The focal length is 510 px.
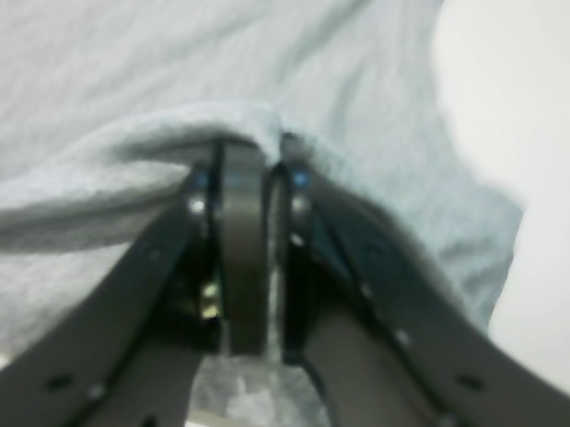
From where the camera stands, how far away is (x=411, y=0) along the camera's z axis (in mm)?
263

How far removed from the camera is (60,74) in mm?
253

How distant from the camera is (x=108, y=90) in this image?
250 mm

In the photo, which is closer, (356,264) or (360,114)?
(356,264)

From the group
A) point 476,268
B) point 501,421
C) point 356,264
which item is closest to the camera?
point 501,421

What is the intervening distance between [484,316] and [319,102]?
12.5 cm

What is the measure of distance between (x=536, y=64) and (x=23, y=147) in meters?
0.261

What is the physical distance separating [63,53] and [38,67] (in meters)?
0.014

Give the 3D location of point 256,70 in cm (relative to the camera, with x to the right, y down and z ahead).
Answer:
(-1.4, -7.2, 25.2)

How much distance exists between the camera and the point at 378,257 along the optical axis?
0.270 ft

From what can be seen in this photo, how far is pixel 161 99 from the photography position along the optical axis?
251mm

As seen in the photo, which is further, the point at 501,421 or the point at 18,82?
the point at 18,82

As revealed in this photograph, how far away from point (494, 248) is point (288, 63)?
133mm

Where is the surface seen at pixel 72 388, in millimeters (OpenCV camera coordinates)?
(-24, 20, 58)

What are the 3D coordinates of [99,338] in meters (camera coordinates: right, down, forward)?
(-0.024, 0.016, 0.067)

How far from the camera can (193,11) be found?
0.855 feet

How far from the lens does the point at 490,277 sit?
8.80 inches

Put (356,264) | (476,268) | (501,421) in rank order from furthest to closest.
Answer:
(476,268)
(356,264)
(501,421)

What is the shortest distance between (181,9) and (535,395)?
0.834 feet

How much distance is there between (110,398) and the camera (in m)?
0.059

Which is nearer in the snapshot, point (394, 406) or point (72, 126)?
point (394, 406)

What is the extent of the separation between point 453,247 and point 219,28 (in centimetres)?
15.8

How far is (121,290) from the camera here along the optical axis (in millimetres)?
77
